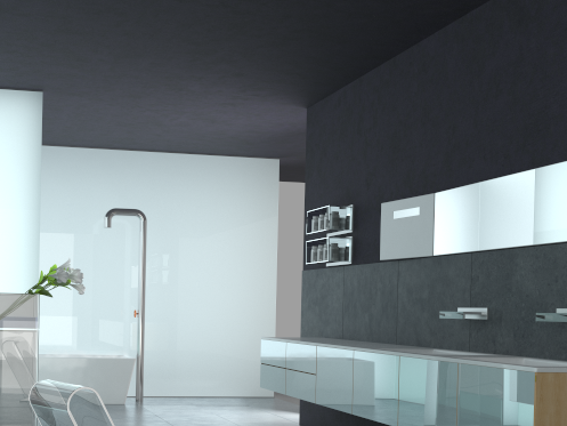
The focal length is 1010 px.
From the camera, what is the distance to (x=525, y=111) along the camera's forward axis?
24.6 feet

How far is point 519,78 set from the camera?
25.0 feet

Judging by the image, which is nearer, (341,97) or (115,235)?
(341,97)

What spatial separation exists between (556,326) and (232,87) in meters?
5.38

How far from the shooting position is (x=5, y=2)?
26.9 feet

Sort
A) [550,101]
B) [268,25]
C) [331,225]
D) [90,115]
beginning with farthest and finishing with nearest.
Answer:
[90,115] > [331,225] > [268,25] > [550,101]

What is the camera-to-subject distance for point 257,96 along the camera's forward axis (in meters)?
11.7

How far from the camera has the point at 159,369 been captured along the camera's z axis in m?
15.4

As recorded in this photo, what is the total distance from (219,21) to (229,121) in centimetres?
451

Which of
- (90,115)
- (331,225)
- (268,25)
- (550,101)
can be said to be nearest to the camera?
(550,101)

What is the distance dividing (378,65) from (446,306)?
2.85 m

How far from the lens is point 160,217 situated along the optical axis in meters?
15.6

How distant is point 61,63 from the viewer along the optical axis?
33.4 ft

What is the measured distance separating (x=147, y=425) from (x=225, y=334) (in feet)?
14.0

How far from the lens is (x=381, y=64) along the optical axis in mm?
10154

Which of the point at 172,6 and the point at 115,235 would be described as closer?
the point at 172,6

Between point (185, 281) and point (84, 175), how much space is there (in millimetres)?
2226

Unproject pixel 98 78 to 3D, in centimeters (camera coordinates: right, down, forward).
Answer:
(-196, -142, 1080)

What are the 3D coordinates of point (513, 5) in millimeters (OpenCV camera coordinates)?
(1676, -1503, 7775)

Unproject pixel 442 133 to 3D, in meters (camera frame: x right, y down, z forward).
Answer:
(1.33, -0.66, 8.77)

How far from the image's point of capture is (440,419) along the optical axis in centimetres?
678

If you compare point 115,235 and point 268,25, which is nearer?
point 268,25

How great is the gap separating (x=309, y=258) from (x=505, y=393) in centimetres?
537
